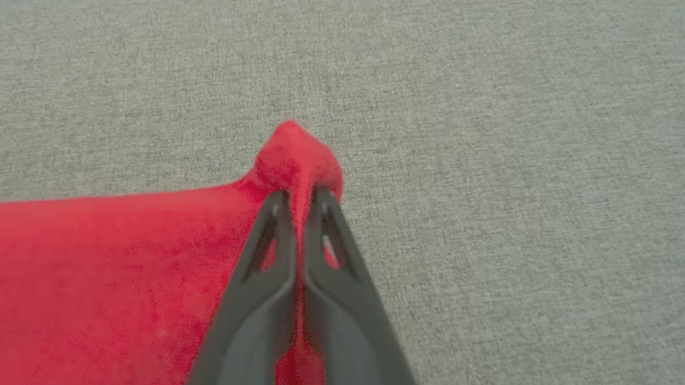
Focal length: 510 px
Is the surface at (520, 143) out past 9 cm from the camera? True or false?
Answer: true
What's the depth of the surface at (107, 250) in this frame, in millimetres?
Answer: 146 mm
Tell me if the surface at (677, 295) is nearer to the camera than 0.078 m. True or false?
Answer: false
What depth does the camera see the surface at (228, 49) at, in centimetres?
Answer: 21.3 cm
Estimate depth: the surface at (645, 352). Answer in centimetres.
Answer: 17.0 cm
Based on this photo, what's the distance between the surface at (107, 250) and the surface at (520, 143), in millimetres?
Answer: 152 mm
